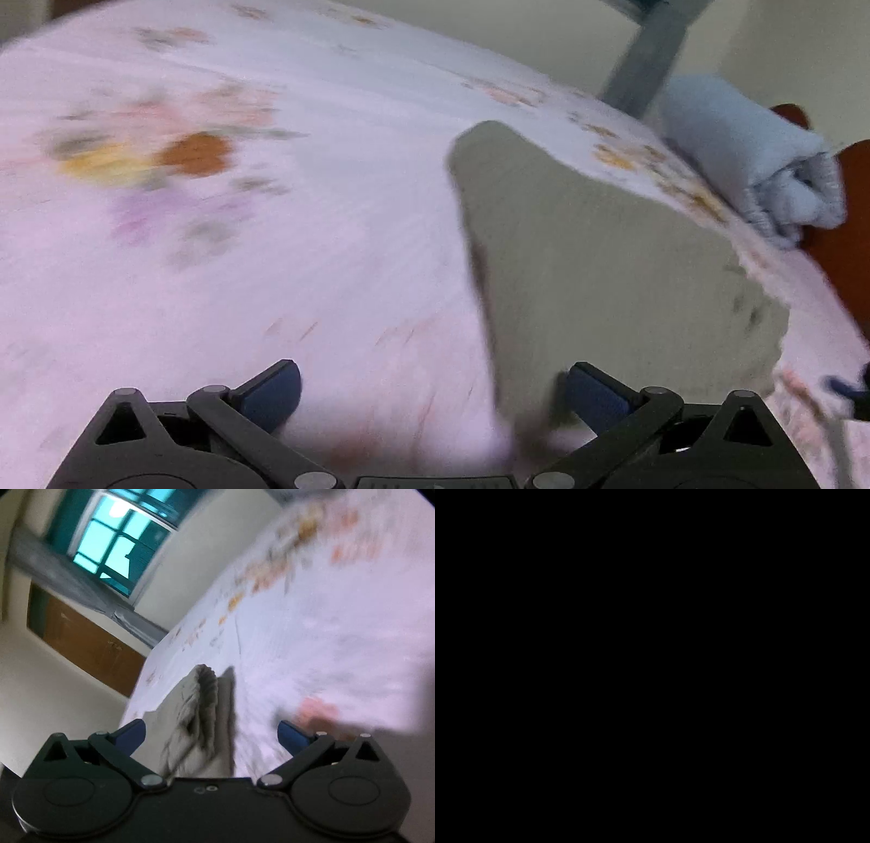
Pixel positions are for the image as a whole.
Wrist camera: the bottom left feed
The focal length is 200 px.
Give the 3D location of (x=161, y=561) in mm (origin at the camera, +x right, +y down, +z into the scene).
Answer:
(-473, -894, 1517)

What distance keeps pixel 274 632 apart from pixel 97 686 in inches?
105.77

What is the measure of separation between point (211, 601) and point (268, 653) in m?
0.587

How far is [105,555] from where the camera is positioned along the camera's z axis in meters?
1.522

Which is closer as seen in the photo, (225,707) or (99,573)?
(225,707)

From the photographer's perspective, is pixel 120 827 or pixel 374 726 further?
pixel 374 726

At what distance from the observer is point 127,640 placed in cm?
196.0

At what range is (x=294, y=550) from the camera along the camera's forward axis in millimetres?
418

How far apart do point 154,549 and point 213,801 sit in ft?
6.172

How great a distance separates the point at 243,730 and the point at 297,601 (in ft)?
0.718

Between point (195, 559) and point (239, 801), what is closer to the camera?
point (239, 801)

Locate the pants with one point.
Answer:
(201,720)

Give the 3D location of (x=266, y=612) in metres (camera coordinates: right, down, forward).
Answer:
(0.092, -0.100, 0.367)

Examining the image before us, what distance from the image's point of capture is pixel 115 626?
186.3cm

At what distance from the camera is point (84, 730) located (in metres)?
1.946

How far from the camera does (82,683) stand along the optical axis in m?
2.249

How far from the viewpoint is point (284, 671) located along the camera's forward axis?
24.6cm

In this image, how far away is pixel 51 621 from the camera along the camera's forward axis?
1820 mm
